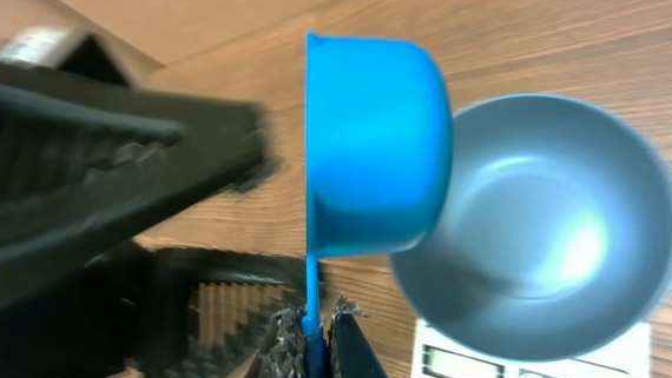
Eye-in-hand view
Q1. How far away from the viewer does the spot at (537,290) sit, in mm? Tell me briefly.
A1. About 277 millimetres from the camera.

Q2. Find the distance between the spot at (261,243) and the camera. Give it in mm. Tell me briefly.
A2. Estimated at 504 millimetres.

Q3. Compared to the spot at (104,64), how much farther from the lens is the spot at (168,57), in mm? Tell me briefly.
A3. About 633 millimetres.

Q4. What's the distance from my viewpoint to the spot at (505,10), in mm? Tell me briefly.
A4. Roughly 399 millimetres from the viewpoint.

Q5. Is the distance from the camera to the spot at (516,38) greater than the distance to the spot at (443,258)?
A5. Yes

